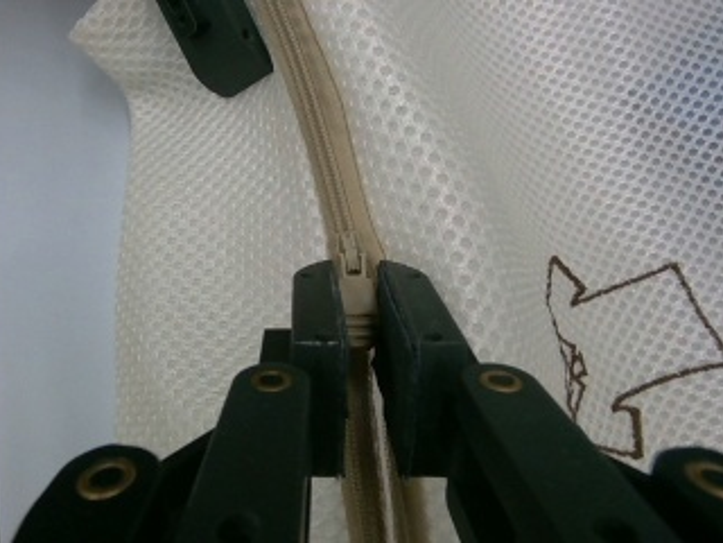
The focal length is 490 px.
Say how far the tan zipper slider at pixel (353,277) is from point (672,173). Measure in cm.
13.9 cm

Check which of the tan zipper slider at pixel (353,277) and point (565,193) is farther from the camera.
point (565,193)

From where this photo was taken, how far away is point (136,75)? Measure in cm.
16.9 cm

